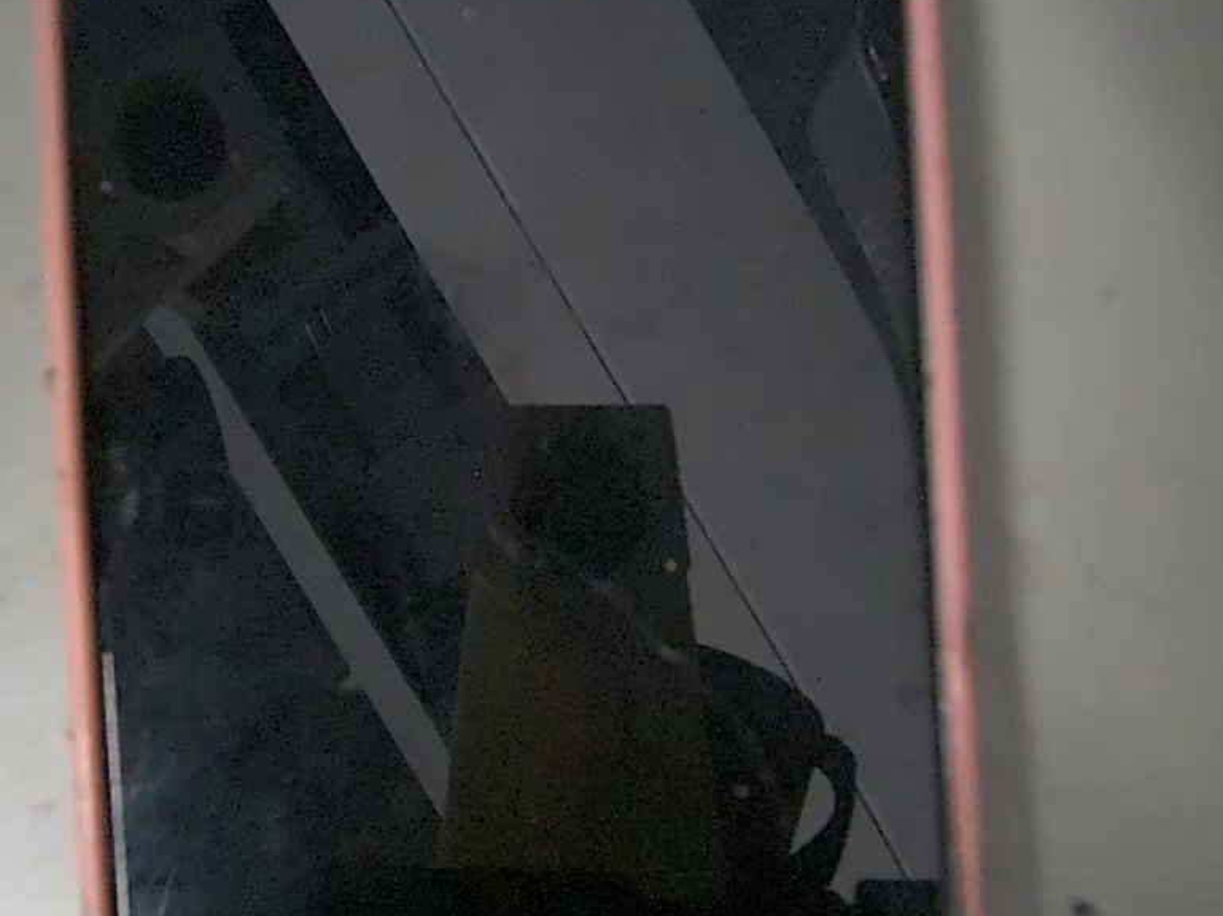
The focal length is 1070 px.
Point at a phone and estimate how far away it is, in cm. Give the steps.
Location: (500, 163)
Edges: (73, 647), (962, 604)
Apparent span = √((962 − 73)² + (647 − 604)²) = 890 px
Real span ≈ 7.6 cm
Depth = focal length × real span / apparent span = 1070 × 7.6 / 890 = 9.1 cm
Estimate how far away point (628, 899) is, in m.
0.090
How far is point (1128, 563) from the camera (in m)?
0.097
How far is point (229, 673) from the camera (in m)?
0.091
